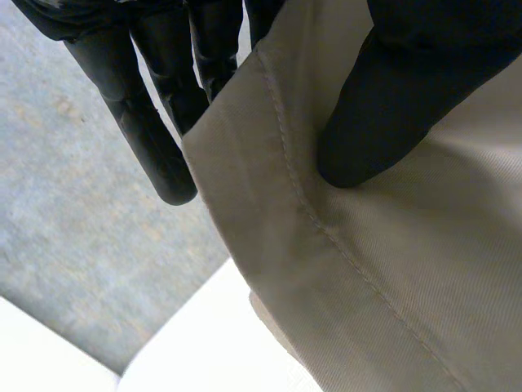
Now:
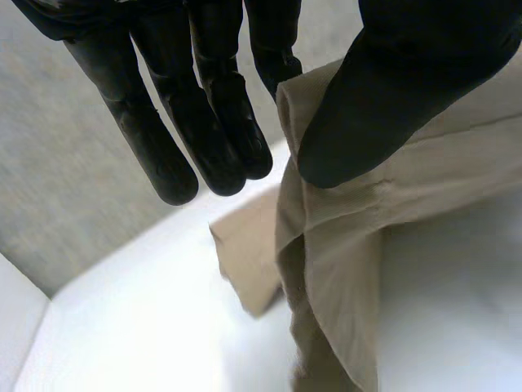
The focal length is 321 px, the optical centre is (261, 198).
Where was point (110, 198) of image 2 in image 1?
[163, 245]
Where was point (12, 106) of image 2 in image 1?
[36, 164]
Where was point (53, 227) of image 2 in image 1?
[107, 292]
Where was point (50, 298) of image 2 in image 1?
[120, 375]
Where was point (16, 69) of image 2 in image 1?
[32, 120]
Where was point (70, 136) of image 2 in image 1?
[104, 184]
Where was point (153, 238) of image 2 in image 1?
[222, 286]
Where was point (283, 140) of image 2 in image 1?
hidden
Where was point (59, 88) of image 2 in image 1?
[82, 130]
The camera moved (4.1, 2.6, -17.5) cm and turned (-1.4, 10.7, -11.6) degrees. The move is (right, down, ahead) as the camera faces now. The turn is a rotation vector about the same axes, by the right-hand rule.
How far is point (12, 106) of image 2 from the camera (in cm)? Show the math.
In image 1: (36, 164)
Lens distortion: small
With the camera's turn undone = (36, 164) rotated by (1.4, -10.7, 11.6) degrees = (-54, 90)
Shift in x = -54 - 12 = -66 px
Pixels from centre = -54 - 261 = -315 px
Depth = (focal length × move right - pixels from centre × move ahead) / shift = (321 × 4.1 - (-315) × (-17.5)) / (-66) = (1316.1 - 5512.5) / (-66) = -4196.4 / (-66) = 63.6 cm
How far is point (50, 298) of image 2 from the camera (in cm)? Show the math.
In image 1: (120, 375)
Lens distortion: small
With the camera's turn undone = (120, 375) rotated by (1.4, -10.7, 11.6) degrees = (7, 344)
Shift in y = 344 - 298 = 46 px
Pixels from centre = 344 - 198 = 146 px
Depth = (focal length × move down - pixels from centre × move ahead) / shift = (321 × 2.6 - 146 × (-17.5)) / 46 = (834.6 - (-2555)) / 46 = 3389.6 / 46 = 73.7 cm
